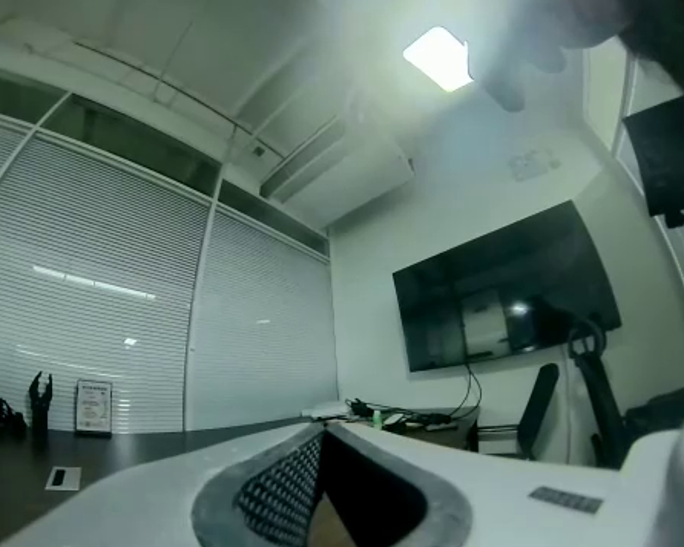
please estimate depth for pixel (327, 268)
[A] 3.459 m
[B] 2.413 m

B

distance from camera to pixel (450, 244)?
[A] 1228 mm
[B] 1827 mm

B

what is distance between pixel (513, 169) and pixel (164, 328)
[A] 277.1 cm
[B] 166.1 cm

A

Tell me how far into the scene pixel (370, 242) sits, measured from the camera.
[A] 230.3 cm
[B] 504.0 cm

A

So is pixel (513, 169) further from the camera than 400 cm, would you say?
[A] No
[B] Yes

A

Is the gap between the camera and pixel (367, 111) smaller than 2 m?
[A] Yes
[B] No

A

